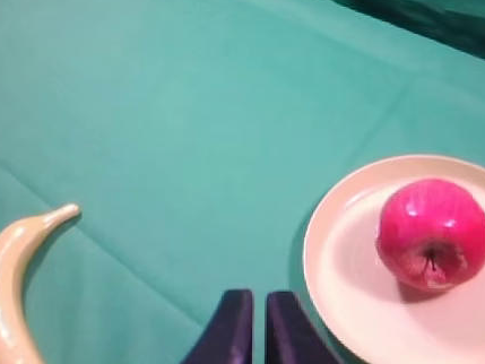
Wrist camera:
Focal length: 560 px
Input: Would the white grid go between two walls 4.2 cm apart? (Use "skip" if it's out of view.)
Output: skip
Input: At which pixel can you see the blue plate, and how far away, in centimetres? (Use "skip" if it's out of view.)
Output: skip
